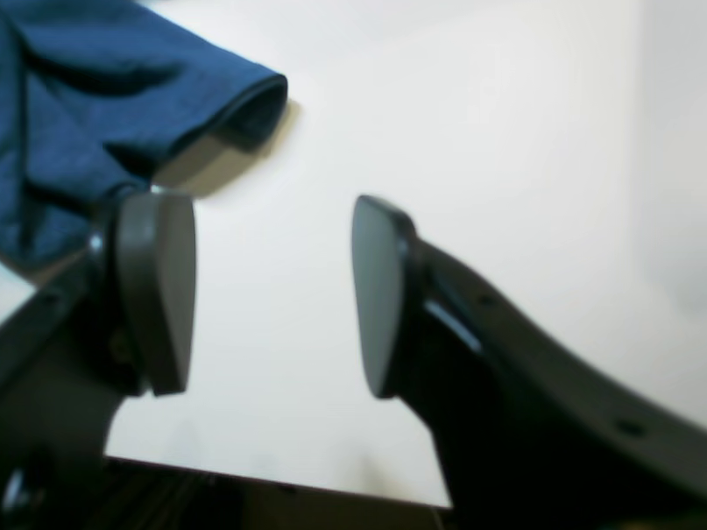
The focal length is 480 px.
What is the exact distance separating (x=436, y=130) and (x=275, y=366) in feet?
0.448

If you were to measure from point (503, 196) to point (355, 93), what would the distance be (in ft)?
0.284

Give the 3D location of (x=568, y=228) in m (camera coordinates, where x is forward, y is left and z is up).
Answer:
(0.245, -0.098, 0.017)

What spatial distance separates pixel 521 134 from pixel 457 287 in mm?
187

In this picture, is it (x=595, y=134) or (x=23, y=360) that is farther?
(x=595, y=134)

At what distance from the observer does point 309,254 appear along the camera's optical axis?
0.224m

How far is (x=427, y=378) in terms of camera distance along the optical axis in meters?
0.090

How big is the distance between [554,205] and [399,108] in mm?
87

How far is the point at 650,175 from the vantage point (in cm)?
25.6

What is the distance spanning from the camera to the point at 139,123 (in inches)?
8.29

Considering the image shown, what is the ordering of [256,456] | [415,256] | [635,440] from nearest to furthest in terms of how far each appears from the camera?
1. [635,440]
2. [415,256]
3. [256,456]

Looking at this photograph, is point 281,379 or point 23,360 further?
point 281,379

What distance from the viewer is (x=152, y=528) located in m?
0.407

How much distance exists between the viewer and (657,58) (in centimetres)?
26.6

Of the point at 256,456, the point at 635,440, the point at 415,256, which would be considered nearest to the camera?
the point at 635,440

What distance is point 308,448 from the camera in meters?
0.211

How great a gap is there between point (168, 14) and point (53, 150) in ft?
0.299

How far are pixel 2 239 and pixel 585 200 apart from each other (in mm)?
270

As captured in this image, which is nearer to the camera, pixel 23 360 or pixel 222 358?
pixel 23 360

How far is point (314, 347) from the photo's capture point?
218 millimetres

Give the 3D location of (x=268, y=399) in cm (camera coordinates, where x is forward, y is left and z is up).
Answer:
(21.1, 3.8, -6.0)

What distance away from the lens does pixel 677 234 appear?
0.831ft

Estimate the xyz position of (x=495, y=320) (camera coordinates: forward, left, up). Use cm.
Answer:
(7.8, -2.1, -0.8)
